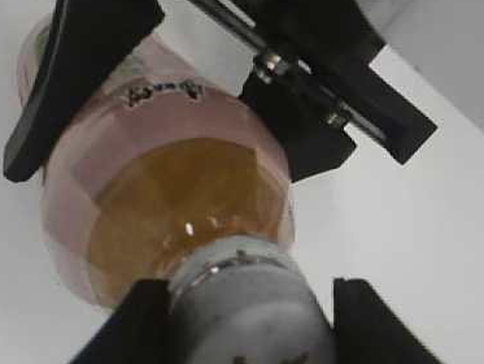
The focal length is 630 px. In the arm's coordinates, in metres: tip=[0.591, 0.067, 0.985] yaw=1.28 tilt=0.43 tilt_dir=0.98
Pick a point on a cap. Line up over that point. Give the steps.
Cap: at (252, 347)
Going straight down, the gripper lands at: (254, 331)
Error right in the picture ≈ -0.005 m
Error up in the picture ≈ 0.008 m, ignoring height (the point only appears below the landing spot because of the viewpoint)
Picture right, in the arm's axes = (cos(yaw), sin(yaw)) = (cos(1.28), sin(1.28)) = (0.287, 0.958)
Picture up, in the arm's axes = (-sin(yaw), cos(yaw)) = (-0.958, 0.287)
Move = error right × picture right + error up × picture up = -0.005 × (0.287, 0.958) + 0.008 × (-0.958, 0.287) = (-0.009, -0.002) m
Target = tip + move = (0.591, 0.067) + (-0.009, -0.002) = (0.582, 0.065) m
Distance to move = √((-0.009)² + (-0.002)²) = 0.009 m
Lined up to begin with (within 0.02 m)? 0.009 < 0.02, so yes
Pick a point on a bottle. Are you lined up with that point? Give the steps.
Bottle: at (166, 176)
Going straight down, the gripper lands at: (254, 331)
Error right in the picture ≈ -0.005 m
Error up in the picture ≈ 0.018 m
Picture right, in the arm's axes = (cos(yaw), sin(yaw)) = (cos(1.28), sin(1.28)) = (0.287, 0.958)
Picture up, in the arm's axes = (-sin(yaw), cos(yaw)) = (-0.958, 0.287)
Move = error right × picture right + error up × picture up = -0.005 × (0.287, 0.958) + 0.018 × (-0.958, 0.287) = (-0.019, 0.000) m
Target = tip + move = (0.591, 0.067) + (-0.019, 0.000) = (0.572, 0.067) m
Distance to move = √((-0.019)² + 0.000²) = 0.019 m
Lined up (within 0.02 m)? 0.019 < 0.02, so yes
